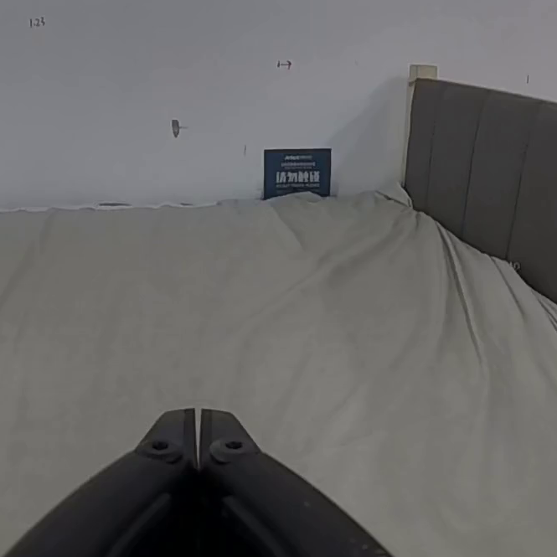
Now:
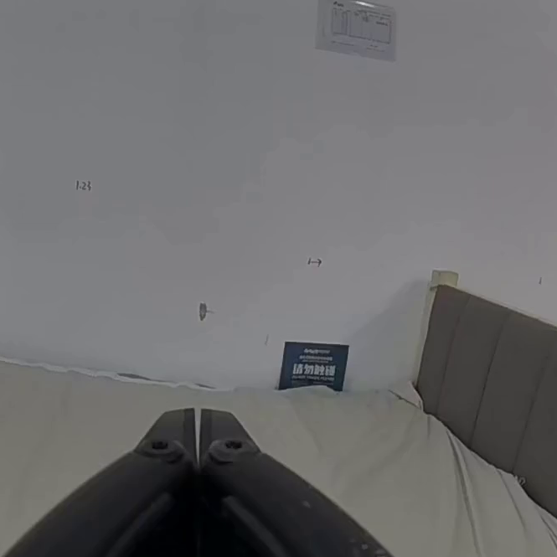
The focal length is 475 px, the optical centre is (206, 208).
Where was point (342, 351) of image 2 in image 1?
[325, 155]
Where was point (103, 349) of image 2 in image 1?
[82, 183]
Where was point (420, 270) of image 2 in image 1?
[398, 68]
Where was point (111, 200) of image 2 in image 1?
[67, 31]
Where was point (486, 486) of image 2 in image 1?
[480, 277]
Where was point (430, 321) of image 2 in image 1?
[411, 117]
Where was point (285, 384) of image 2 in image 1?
[269, 193]
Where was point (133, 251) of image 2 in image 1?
[96, 78]
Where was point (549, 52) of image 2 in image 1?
out of view
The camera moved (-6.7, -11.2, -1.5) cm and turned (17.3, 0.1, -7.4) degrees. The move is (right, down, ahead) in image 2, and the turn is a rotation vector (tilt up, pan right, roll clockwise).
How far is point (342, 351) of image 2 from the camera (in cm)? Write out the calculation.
Match in image 1: (325, 155)
Lens distortion: too large to triangulate
Estimated depth ≈ 120.4 cm
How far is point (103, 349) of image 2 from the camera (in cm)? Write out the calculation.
Match in image 1: (82, 183)
Lens distortion: too large to triangulate
Estimated depth ≈ 119.3 cm
